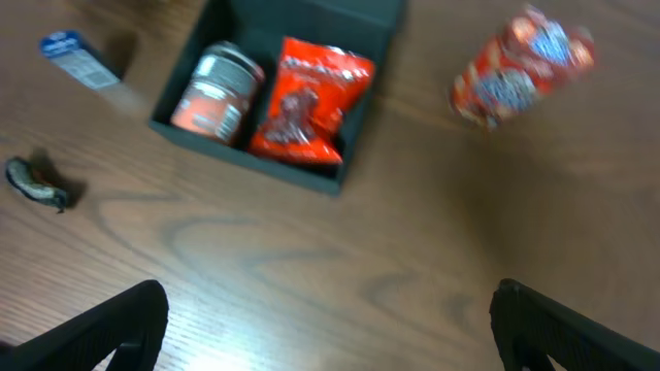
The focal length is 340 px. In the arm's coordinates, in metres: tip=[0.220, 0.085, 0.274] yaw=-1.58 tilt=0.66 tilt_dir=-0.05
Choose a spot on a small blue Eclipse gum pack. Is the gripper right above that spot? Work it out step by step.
Small blue Eclipse gum pack: at (67, 49)
Going straight down, the gripper lands at: (319, 275)
Gap right in the image ≈ -0.254 m
Gap up in the image ≈ 0.217 m
Image right, in the arm's axes = (cos(yaw), sin(yaw)) = (cos(-1.58), sin(-1.58)) = (-0.009, -1.000)
Image up, in the arm's axes = (-sin(yaw), cos(yaw)) = (1.000, -0.009)
Move = gap right * image right + gap up * image up = -0.254 * (-0.009, -1.000) + 0.217 * (1.000, -0.009) = (0.219, 0.252) m
New position = tip + move = (0.220, 0.085) + (0.219, 0.252) = (0.439, 0.337) m
Distance to move = sqrt(0.219^2 + 0.252^2) = 0.334 m
Lined up (within 0.02 m)? 0.334 >= 0.02, so no
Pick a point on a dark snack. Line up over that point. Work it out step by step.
Dark snack: at (24, 178)
Going straight down, the gripper lands at: (319, 275)
Gap right in the image ≈ -0.315 m
Gap up in the image ≈ 0.097 m
Image right, in the arm's axes = (cos(yaw), sin(yaw)) = (cos(-1.58), sin(-1.58)) = (-0.009, -1.000)
Image up, in the arm's axes = (-sin(yaw), cos(yaw)) = (1.000, -0.009)
Move = gap right * image right + gap up * image up = -0.315 * (-0.009, -1.000) + 0.097 * (1.000, -0.009) = (0.100, 0.314) m
New position = tip + move = (0.220, 0.085) + (0.100, 0.314) = (0.320, 0.399) m
Distance to move = sqrt(0.100^2 + 0.314^2) = 0.330 m
Lined up to begin with (within 0.02 m)? 0.330 >= 0.02, so no
